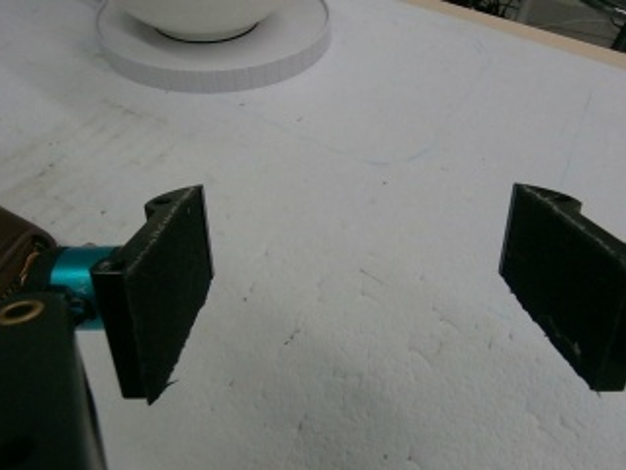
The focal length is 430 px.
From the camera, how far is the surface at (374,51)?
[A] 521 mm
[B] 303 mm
B
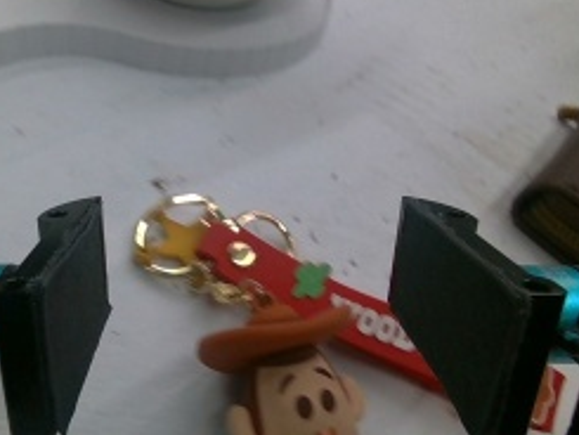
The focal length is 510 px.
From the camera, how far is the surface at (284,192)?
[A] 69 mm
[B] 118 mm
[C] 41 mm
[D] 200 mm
D
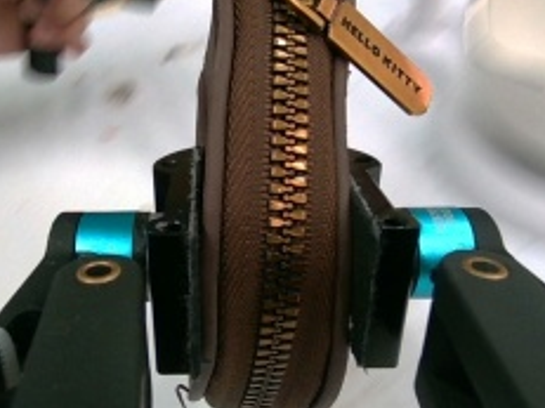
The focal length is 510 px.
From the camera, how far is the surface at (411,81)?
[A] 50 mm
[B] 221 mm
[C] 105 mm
C
